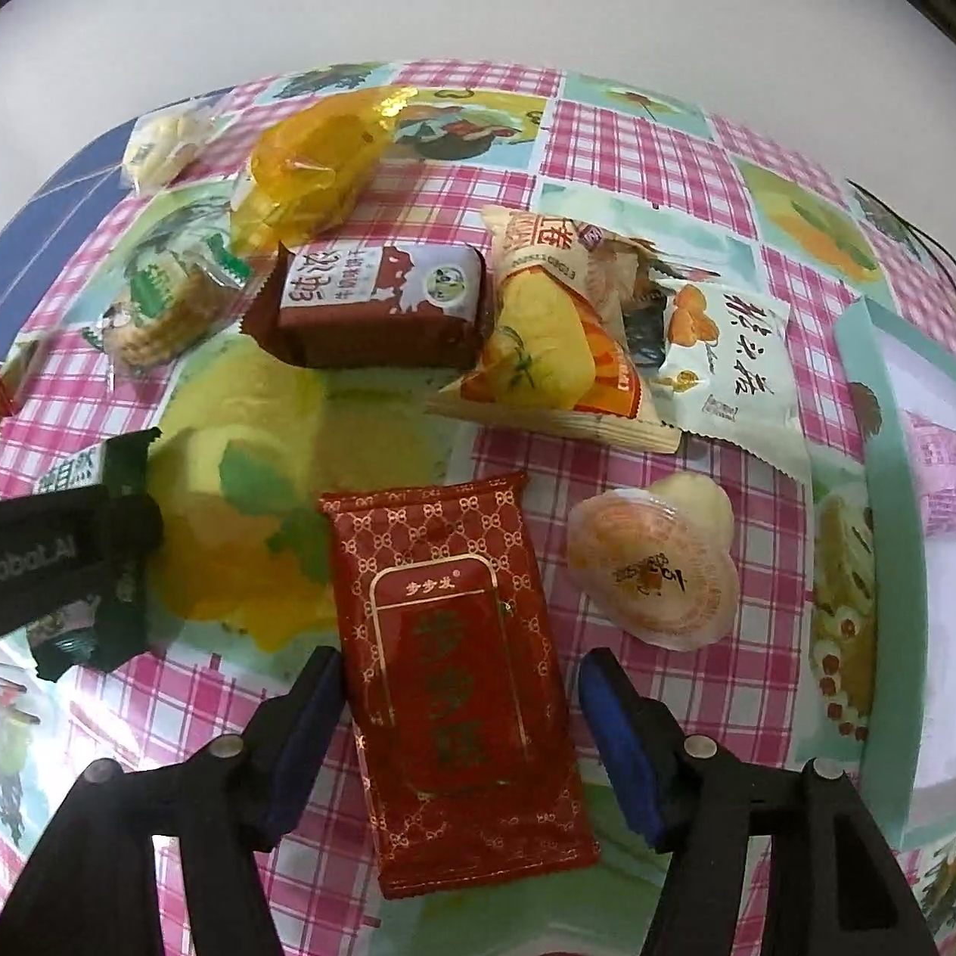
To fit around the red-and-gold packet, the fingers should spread fifty-two millimetres.
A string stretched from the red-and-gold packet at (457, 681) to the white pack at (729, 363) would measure one hundred thirty millimetres.
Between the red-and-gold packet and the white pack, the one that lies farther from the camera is the white pack.
